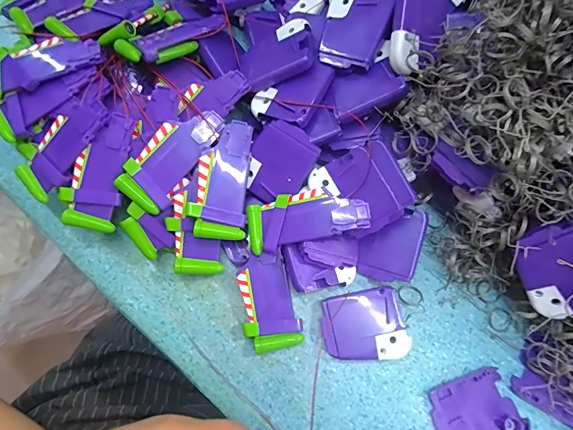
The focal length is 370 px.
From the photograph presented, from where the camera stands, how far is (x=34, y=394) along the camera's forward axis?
0.39 meters

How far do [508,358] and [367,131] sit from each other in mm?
205

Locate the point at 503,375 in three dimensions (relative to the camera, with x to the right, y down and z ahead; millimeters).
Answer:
(164, 121, 285)

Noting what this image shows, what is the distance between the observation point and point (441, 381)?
284 millimetres

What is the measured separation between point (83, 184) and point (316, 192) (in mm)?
176

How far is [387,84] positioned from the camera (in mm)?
273

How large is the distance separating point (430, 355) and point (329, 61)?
240 mm

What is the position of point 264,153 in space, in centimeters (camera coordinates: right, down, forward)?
(-1.7, -4.8, 28.9)

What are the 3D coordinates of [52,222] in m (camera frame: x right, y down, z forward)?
(-0.198, 0.006, 0.315)

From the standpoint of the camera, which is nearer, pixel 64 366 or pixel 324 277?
pixel 324 277

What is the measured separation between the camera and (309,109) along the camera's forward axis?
11.14 inches

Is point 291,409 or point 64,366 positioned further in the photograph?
point 64,366

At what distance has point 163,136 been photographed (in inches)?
11.11

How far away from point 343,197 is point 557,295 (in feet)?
0.51

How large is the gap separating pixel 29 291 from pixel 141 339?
12.62 inches

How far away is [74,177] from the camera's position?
0.927 ft

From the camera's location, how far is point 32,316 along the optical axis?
638mm

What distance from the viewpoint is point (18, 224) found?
70.4 cm

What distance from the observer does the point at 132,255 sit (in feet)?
1.01

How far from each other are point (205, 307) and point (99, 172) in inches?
5.19
